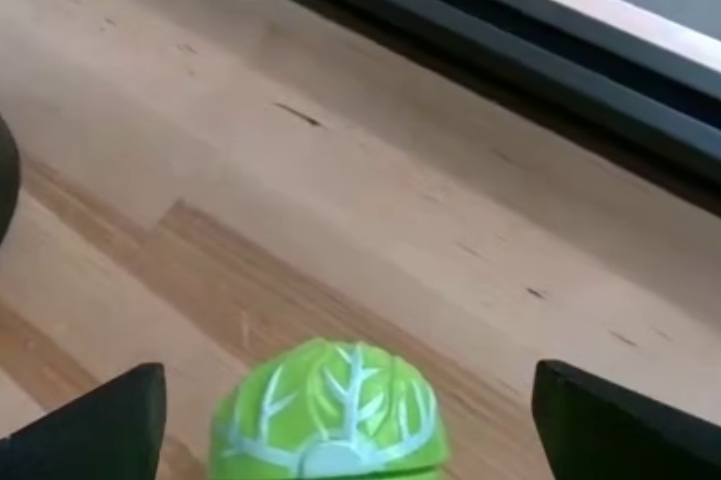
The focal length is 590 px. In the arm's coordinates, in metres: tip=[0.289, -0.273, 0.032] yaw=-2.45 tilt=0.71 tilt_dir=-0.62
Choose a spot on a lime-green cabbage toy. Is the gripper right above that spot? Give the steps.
Lime-green cabbage toy: pixel (326, 471)
Spot straight below the gripper: (358, 385)
Offset right in the image ≈ -0.006 m
Offset up in the image ≈ -0.015 m
Image right, in the arm's axes = (cos(yaw), sin(yaw)) = (cos(-2.45), sin(-2.45)) = (-0.770, -0.638)
Image up, in the arm's axes = (-sin(yaw), cos(yaw)) = (0.638, -0.770)
Move = offset right * image right + offset up * image up = -0.006 * (-0.770, -0.638) + (-0.015) * (0.638, -0.770) = (-0.005, 0.015) m
New position = tip + move = (0.289, -0.273) + (-0.005, 0.015) = (0.284, -0.258) m
Distance to move = sqrt((-0.005)^2 + 0.015^2) = 0.016 m
Lined up (within 0.02 m)? 0.016 < 0.02, so yes
